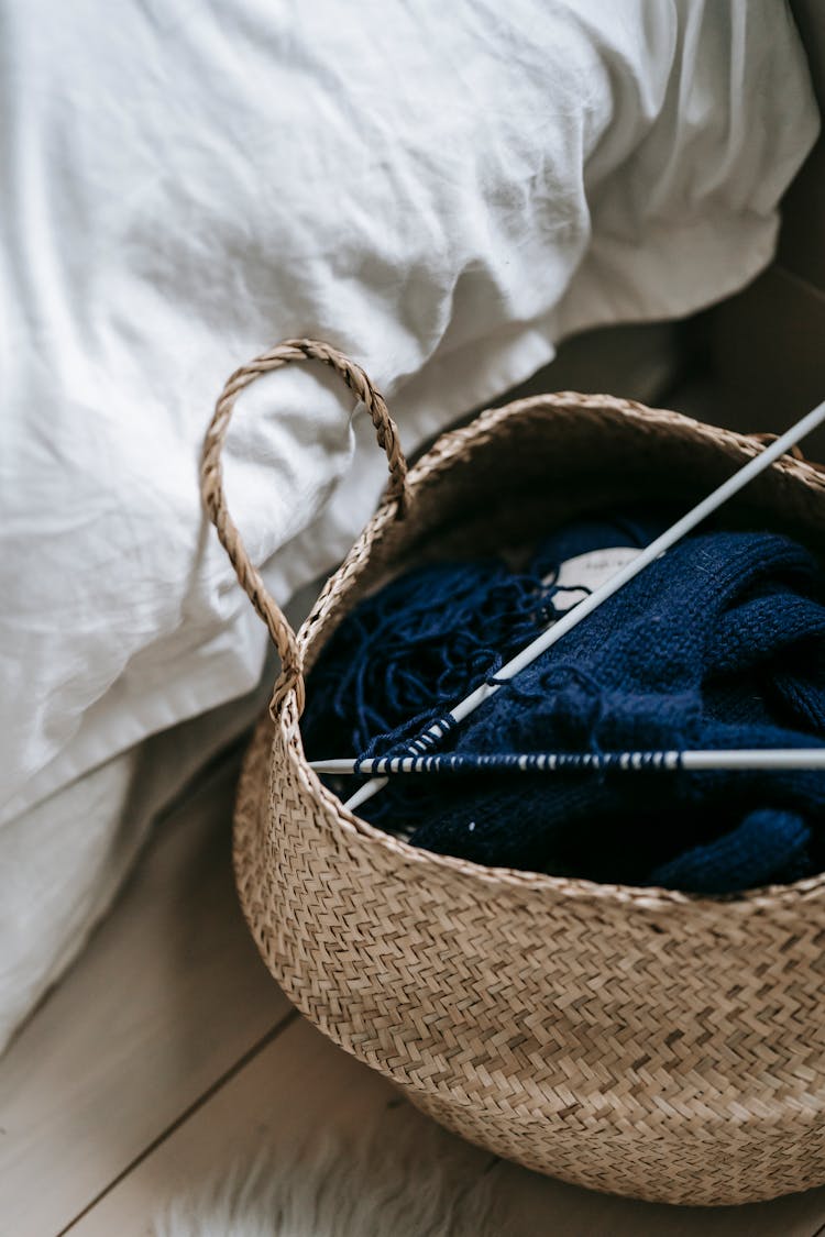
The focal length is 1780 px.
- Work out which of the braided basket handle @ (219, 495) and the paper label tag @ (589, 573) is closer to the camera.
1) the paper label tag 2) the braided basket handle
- 2
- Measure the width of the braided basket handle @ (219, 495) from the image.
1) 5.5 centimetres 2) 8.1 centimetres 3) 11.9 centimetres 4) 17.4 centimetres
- 2
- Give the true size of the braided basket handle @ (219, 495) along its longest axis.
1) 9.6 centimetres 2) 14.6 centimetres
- 2
